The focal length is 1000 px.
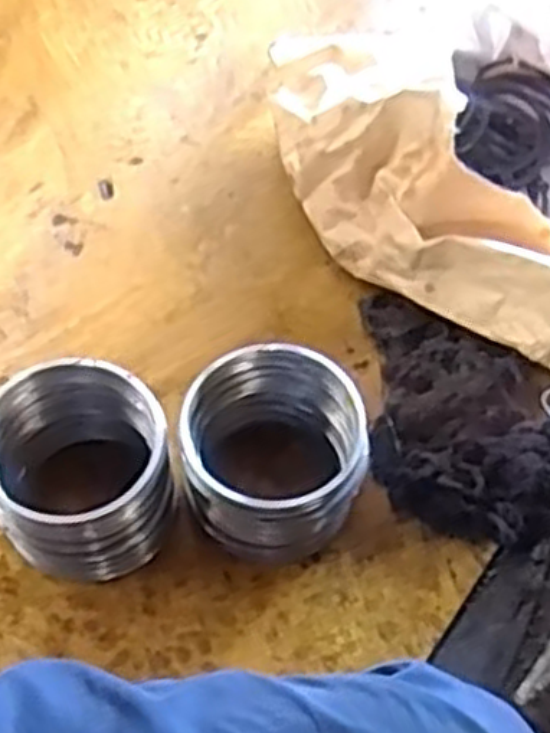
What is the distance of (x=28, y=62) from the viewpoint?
1.26m

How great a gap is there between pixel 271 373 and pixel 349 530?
17.4cm

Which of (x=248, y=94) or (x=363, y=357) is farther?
(x=248, y=94)

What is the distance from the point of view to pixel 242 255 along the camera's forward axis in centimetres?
112.5

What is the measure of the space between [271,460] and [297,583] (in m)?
0.13

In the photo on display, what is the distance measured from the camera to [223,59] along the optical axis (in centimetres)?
125.1

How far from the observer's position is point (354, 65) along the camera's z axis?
1.08 meters

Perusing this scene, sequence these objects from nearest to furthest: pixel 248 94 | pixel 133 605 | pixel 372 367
pixel 133 605, pixel 372 367, pixel 248 94

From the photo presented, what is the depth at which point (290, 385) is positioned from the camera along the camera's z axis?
0.91 metres

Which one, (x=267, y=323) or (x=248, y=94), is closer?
(x=267, y=323)

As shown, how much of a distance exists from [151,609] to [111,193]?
0.49 m

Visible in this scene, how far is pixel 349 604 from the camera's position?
919 millimetres

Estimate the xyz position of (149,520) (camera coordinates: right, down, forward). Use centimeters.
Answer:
(-11.1, 13.7, 87.7)

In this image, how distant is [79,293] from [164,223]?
0.423ft

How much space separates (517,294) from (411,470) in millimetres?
193

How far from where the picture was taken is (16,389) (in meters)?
0.88

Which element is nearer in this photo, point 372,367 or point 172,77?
point 372,367

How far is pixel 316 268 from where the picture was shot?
3.639ft

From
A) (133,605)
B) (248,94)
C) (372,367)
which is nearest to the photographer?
(133,605)

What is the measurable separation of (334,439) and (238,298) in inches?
8.91

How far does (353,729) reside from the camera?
411 millimetres

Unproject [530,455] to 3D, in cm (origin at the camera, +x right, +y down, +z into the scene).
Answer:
(24.4, 8.6, 95.1)

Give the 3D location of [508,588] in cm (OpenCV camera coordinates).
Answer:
(22.1, 21.0, 93.0)
